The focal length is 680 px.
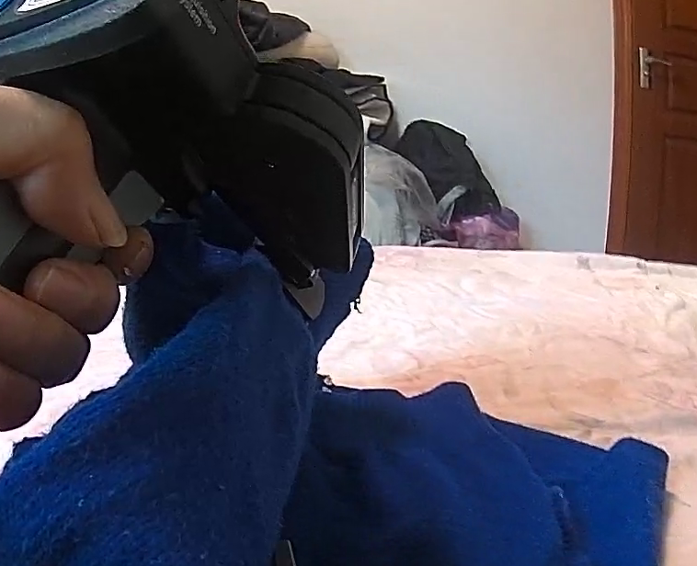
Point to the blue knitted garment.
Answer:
[215, 421]

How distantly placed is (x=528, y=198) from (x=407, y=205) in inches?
21.50

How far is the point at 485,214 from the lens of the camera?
6.801 ft

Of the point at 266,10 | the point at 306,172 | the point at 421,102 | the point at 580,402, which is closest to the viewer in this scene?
the point at 306,172

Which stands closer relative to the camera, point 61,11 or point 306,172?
point 61,11

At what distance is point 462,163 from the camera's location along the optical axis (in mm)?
2122

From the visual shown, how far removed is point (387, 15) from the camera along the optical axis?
7.397ft

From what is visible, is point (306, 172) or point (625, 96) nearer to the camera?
point (306, 172)

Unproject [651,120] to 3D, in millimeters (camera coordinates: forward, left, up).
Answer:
(2101, -1017, 565)

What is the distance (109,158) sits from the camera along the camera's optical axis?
153 millimetres

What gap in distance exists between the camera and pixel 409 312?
1.791ft

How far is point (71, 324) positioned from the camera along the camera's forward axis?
139mm

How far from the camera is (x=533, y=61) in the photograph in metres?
2.177

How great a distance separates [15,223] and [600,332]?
462 millimetres

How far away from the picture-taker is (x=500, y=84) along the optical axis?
7.287 ft

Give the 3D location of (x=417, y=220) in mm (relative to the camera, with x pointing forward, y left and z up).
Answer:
(1997, -201, 185)

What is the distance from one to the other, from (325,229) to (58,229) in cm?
8.9
